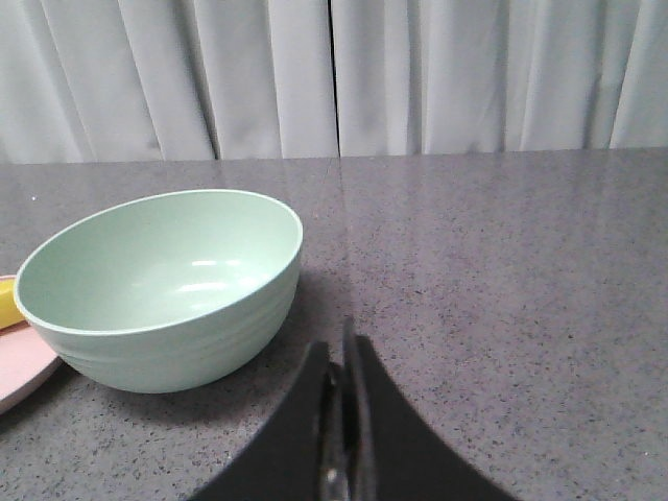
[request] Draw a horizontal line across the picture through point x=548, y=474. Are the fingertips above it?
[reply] Yep.
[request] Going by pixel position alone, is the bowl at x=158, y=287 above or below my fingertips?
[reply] In the image, the bowl at x=158, y=287 is above the fingertips.
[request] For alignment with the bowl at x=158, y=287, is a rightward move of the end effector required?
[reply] nope
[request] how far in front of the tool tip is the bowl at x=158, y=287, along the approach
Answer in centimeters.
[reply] Depth-wise, along the approach, the bowl at x=158, y=287 lies in front of the fingers by 31.4 cm.
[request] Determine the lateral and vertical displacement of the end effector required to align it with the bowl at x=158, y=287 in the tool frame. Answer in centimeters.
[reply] The in-plane displacement from the gripper axis to the bowl at x=158, y=287 amounts to 15.9 cm to the left and 13.1 cm down.
